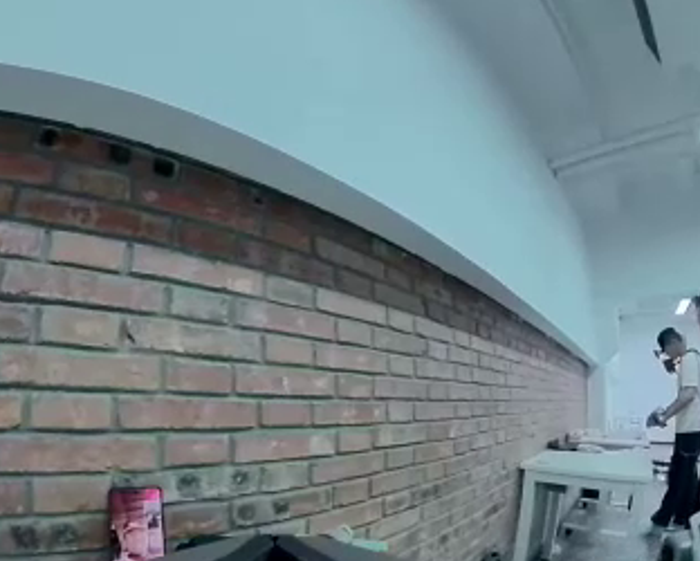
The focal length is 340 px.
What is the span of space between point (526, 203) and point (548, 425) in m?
1.33

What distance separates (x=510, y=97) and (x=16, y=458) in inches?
112.01

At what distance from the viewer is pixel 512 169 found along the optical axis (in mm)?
1644

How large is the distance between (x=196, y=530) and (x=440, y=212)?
2.889 ft

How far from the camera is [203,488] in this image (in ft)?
1.40

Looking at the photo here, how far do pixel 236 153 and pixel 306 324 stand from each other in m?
0.34

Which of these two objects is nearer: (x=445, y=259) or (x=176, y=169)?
(x=176, y=169)

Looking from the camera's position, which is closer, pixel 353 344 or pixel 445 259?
pixel 353 344

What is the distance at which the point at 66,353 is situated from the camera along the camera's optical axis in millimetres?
346

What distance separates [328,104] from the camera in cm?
66.7

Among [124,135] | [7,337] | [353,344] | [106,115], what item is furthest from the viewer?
[353,344]

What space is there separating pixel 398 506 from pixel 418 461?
140 millimetres

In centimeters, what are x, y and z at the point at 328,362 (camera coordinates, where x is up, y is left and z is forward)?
(-16.7, 4.1, 69.1)

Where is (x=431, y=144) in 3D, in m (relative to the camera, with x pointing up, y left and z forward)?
(0.377, -0.230, 0.973)

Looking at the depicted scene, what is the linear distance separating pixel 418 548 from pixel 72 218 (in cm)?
113.2

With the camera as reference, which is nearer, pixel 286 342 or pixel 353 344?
pixel 286 342

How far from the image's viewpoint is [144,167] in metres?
0.51

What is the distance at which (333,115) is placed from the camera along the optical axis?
66.6 centimetres

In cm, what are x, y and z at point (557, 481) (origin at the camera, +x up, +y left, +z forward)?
(-85.3, -101.8, 134.3)

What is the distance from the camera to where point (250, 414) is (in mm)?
527

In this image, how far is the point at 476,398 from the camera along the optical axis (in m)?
1.18

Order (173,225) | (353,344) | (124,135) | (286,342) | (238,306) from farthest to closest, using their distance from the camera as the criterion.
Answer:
1. (353,344)
2. (286,342)
3. (238,306)
4. (173,225)
5. (124,135)

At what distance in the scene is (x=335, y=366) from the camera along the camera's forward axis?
702mm
